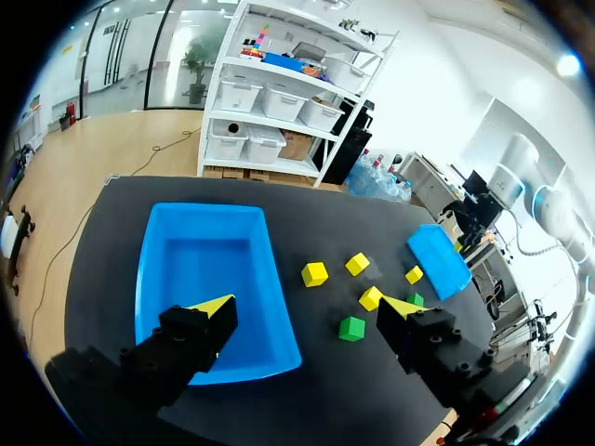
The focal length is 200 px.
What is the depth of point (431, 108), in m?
2.043
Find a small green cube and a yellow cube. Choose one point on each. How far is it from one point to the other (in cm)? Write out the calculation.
Small green cube: at (416, 299), depth ≈ 35.4 cm
Yellow cube: at (314, 274), depth ≈ 30.6 cm
Difference in the image plane ≈ 23.7 cm
Depth difference = 35.4 − 30.6 = 4.8 cm
Distance = √(difference in the image plane² + depth difference²) = √(23.7² + 4.8²) = 24.2 cm
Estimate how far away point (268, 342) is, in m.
0.228
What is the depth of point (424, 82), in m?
1.713
